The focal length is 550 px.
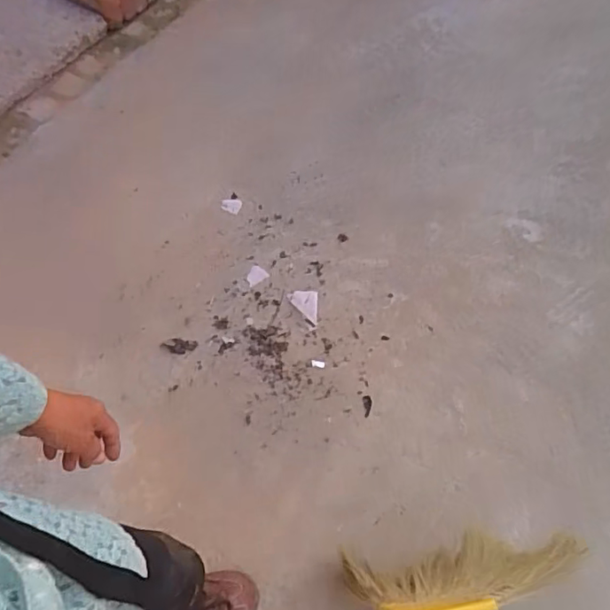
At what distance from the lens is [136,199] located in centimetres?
148.4

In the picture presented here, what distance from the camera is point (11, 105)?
158.7 cm

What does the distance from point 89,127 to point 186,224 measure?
0.495 metres

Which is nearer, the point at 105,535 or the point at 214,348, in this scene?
the point at 105,535

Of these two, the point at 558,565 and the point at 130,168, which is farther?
the point at 130,168

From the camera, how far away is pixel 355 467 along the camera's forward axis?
1.163 meters

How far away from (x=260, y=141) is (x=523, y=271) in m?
0.809

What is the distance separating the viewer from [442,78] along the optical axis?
69.32 inches

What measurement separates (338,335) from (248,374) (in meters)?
0.232

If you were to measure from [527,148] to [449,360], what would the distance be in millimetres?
768

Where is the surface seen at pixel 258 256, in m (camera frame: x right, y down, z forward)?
(-0.120, -0.124, 1.411)

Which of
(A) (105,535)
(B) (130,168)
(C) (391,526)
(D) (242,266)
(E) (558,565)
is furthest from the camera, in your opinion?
(B) (130,168)

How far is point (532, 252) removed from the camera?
145.3 cm

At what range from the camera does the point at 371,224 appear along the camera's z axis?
148.0 cm

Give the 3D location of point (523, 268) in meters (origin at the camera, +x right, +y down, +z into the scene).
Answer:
(0.570, -0.096, 1.431)

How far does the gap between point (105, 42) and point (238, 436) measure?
4.413 ft

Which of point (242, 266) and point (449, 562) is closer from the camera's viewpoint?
point (449, 562)

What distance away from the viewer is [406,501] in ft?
3.695

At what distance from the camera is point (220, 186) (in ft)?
4.994

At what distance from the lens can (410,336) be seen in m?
1.317

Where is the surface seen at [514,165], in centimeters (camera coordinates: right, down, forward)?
(61.2, -40.8, 160.3)

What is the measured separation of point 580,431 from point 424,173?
79.3 cm

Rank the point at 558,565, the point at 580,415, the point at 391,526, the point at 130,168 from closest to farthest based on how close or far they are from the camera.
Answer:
the point at 558,565, the point at 391,526, the point at 580,415, the point at 130,168
